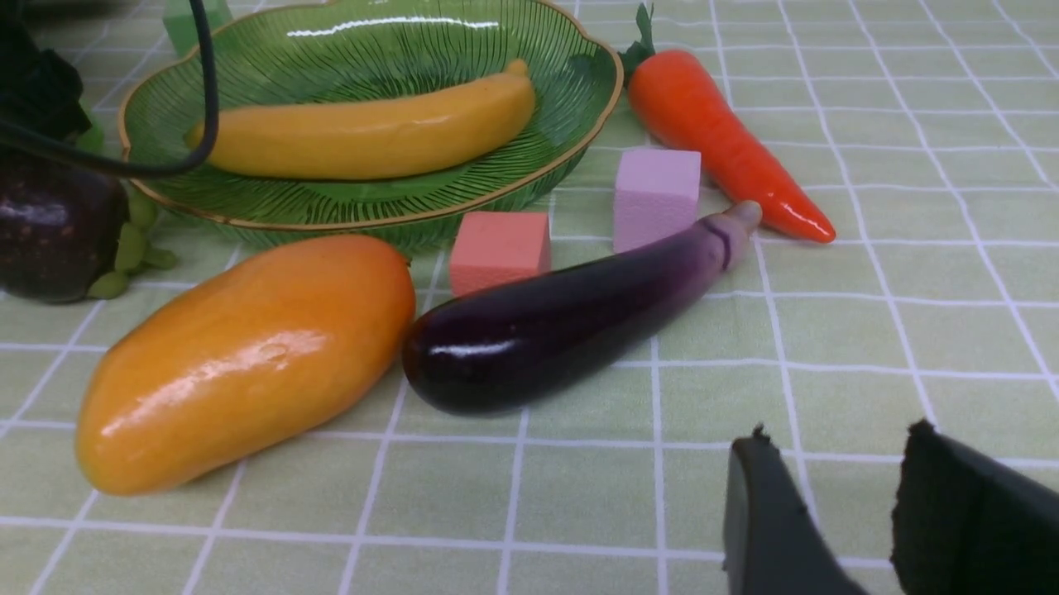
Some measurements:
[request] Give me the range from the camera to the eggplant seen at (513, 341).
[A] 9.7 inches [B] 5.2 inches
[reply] [A]
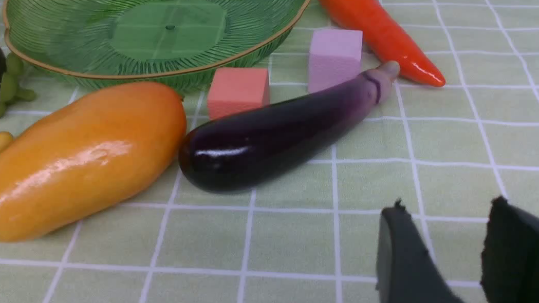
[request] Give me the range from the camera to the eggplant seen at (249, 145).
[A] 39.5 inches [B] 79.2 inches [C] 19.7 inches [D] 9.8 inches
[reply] [D]
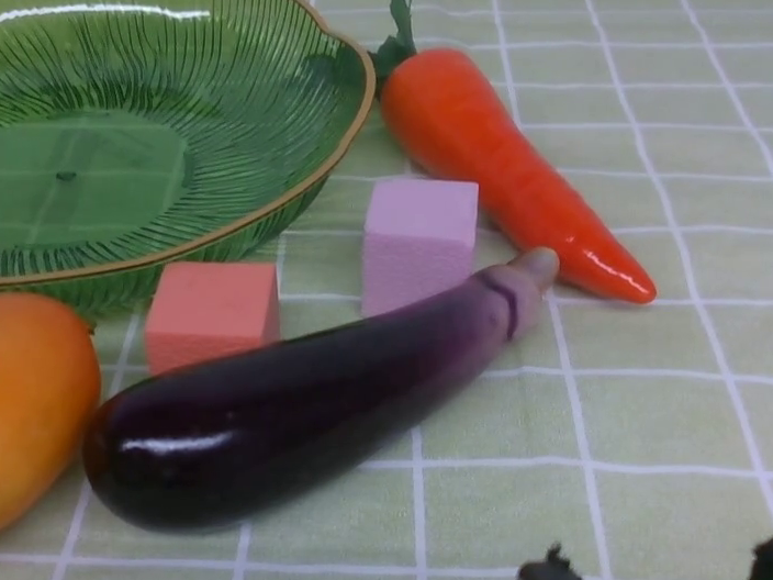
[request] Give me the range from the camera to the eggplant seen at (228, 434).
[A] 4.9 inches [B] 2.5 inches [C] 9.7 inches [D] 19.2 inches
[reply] [C]
